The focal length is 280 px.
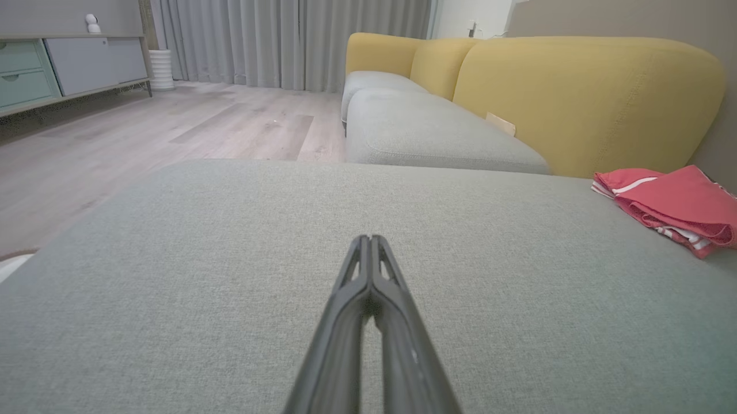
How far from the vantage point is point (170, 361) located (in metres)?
0.188

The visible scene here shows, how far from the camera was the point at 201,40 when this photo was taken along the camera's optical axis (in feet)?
10.550

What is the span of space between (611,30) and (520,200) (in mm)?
1115

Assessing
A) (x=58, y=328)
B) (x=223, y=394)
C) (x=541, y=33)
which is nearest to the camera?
(x=223, y=394)

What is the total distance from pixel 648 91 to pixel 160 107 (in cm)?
285.1

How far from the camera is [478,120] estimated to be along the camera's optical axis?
105.8 cm

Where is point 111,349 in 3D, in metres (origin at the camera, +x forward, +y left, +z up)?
(0.189, 0.181, -0.093)

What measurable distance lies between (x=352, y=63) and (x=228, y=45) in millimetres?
1707

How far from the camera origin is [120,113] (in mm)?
1954

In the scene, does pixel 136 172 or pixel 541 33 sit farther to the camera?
pixel 541 33

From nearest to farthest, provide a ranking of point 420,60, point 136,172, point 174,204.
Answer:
point 174,204, point 136,172, point 420,60

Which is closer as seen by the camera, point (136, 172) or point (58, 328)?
point (58, 328)

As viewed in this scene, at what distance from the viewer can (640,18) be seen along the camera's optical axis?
34.50 inches

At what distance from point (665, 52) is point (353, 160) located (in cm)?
79.1

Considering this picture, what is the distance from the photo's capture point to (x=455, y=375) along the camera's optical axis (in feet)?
0.659

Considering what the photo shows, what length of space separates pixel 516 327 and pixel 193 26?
428.2 cm

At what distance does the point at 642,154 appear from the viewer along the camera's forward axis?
68.1cm

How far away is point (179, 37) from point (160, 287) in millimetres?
4179

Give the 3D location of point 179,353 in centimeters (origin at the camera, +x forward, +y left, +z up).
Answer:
(19.3, 13.3, -9.5)

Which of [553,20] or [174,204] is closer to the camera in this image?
[174,204]

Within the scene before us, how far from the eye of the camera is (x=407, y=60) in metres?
2.638

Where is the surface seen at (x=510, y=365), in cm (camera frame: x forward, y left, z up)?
(21.1, -10.9, -11.2)

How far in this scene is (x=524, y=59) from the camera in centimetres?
101.6
